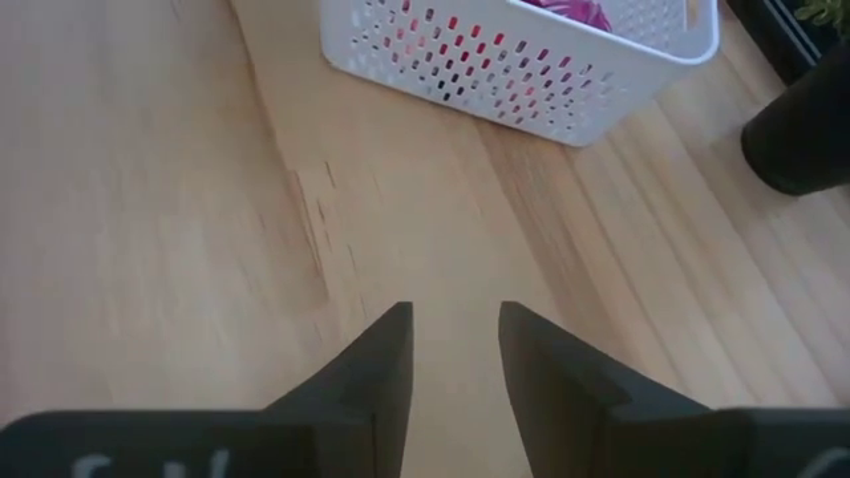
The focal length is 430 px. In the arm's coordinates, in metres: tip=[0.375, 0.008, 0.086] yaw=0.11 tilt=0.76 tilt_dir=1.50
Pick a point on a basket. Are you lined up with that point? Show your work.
Basket: at (492, 57)
Going straight down, the gripper lands at: (407, 360)
Error right in the image: about 0.031 m
Error up in the image: about 0.134 m
Image right, in the arm's axes = (cos(yaw), sin(yaw)) = (cos(0.11), sin(0.11)) = (0.994, 0.110)
Image up, in the arm's axes = (-sin(yaw), cos(yaw)) = (-0.110, 0.994)
Move = error right * image right + error up * image up = 0.031 * (0.994, 0.110) + 0.134 * (-0.110, 0.994) = (0.016, 0.137) m
Target = tip + move = (0.375, 0.008) + (0.016, 0.137) = (0.391, 0.145) m
Distance to move = sqrt(0.016^2 + 0.137^2) = 0.138 m
Lined up (within 0.02 m)? 0.138 >= 0.02, so no
